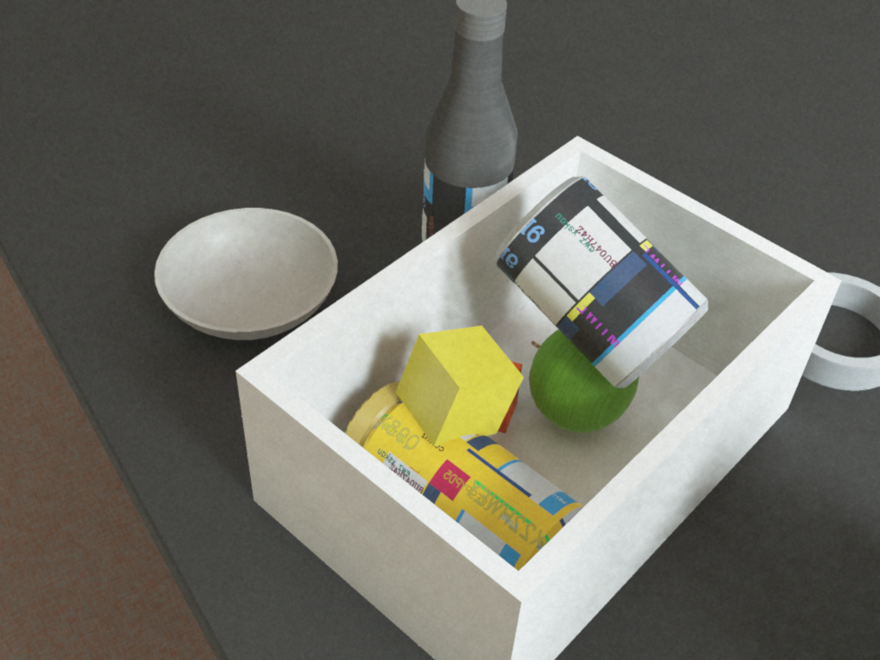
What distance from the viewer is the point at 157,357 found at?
75.9 centimetres

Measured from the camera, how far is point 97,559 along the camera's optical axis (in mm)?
1588

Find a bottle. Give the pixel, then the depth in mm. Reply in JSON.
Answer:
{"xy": [469, 121], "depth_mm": 690}

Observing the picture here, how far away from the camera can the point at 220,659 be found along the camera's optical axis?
62.4cm

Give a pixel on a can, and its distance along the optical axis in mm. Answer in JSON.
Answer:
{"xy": [600, 280], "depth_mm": 619}

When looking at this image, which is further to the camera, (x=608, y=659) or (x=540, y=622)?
(x=608, y=659)

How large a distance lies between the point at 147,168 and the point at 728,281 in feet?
1.55

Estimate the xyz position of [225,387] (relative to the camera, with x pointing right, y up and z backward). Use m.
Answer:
(-0.144, -0.038, -0.743)

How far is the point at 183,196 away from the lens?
87.7 cm

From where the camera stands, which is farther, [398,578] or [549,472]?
[549,472]

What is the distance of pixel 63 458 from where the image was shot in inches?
67.25

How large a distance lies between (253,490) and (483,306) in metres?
0.20

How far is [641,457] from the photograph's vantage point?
1.854ft

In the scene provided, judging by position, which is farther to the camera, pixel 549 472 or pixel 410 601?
pixel 549 472

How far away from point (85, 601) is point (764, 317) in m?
1.16

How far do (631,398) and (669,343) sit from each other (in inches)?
3.60

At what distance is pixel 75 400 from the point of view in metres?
1.79

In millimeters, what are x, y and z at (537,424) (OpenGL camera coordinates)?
(64, -62, -728)

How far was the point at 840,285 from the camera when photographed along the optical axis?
80.7 cm
